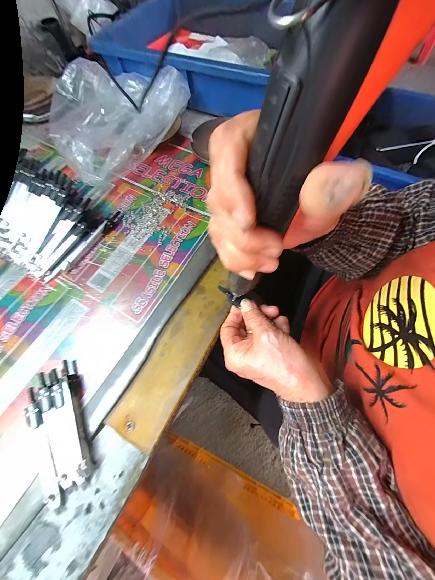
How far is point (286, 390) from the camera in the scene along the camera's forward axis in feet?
0.576

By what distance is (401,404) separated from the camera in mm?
154

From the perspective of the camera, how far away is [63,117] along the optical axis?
0.399 meters

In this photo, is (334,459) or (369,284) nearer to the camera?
(334,459)

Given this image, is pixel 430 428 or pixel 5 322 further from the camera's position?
pixel 5 322

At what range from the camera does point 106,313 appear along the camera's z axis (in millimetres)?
260

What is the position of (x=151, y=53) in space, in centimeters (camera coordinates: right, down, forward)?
(-11.1, -39.4, 34.5)

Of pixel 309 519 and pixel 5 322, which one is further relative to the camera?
pixel 5 322

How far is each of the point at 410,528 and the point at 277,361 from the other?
146 mm

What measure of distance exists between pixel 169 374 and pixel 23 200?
0.317 metres

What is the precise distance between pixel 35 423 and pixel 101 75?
1.918 ft

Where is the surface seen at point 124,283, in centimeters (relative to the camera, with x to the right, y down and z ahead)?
(-12.2, -0.8, 27.2)

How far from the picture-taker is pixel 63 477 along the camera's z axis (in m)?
0.194

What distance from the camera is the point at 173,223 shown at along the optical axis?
0.996 feet

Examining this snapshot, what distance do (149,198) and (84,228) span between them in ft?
0.343

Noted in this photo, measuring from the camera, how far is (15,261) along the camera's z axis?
28.2 cm

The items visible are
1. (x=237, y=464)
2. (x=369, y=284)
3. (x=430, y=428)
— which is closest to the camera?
(x=430, y=428)

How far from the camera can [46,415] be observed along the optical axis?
8.31 inches

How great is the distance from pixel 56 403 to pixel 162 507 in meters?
0.292

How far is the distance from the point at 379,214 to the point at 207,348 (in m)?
0.210

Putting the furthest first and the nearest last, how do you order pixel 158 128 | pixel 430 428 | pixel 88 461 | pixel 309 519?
pixel 158 128, pixel 88 461, pixel 309 519, pixel 430 428

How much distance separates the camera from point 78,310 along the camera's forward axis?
0.263 metres

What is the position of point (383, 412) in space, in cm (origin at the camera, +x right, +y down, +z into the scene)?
(13.7, 10.1, 17.1)
